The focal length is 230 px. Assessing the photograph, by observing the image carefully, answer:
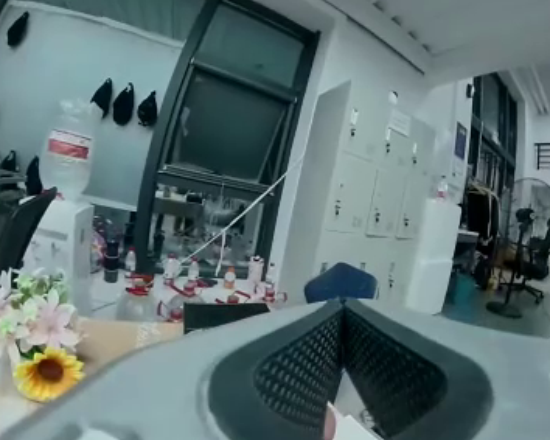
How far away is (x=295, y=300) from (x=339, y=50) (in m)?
1.883

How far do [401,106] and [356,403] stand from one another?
228.3cm

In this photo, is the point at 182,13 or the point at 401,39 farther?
the point at 401,39

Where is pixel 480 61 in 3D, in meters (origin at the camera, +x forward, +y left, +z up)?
(1.296, -1.814, 1.453)

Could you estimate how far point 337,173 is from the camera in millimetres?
1225

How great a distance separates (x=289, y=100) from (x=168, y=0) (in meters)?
1.299

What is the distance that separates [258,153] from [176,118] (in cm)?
71.2

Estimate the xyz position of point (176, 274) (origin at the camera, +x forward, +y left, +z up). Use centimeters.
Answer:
(158.5, 65.3, -36.0)

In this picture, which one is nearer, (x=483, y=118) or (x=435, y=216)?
(x=435, y=216)

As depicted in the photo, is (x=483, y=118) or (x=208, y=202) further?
(x=483, y=118)

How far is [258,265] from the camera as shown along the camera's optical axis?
1.638 metres

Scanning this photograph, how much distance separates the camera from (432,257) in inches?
62.74

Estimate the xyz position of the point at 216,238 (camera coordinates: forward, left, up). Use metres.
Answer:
(1.989, 0.475, -0.154)

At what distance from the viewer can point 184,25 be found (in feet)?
4.865

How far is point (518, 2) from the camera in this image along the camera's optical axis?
2.168 feet

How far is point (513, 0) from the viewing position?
2.221ft

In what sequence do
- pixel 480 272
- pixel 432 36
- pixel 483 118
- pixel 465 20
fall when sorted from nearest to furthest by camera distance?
pixel 465 20 → pixel 432 36 → pixel 480 272 → pixel 483 118

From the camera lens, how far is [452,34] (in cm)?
135.0

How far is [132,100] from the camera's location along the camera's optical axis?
1.470 meters

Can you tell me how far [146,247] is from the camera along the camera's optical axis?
1.620m

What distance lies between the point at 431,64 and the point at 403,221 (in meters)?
1.875

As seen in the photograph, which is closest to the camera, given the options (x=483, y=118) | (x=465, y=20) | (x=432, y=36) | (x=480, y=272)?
(x=465, y=20)

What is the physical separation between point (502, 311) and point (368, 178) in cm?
216.2
